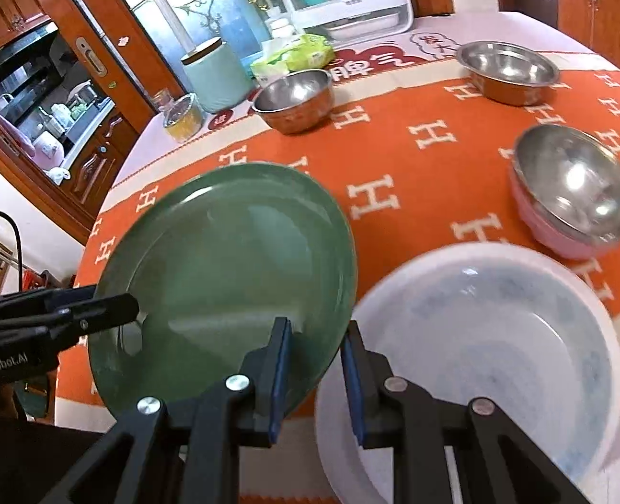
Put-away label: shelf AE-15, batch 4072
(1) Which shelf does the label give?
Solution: The label gives shelf AE-15.
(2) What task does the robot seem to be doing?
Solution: It seems to be moving a green plate over a table set with bowls.
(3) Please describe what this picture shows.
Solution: Black grippers are handling a green plate above a table with an orange patterned cloth, a large pale dish, several metal bowls and some containers near a window.
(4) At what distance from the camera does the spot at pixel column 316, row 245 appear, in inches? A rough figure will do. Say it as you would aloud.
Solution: Five inches
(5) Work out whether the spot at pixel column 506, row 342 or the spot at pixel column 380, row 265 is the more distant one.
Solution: The spot at pixel column 380, row 265
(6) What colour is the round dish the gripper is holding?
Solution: Dark green
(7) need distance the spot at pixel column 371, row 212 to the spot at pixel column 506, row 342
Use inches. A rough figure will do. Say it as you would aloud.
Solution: Six inches
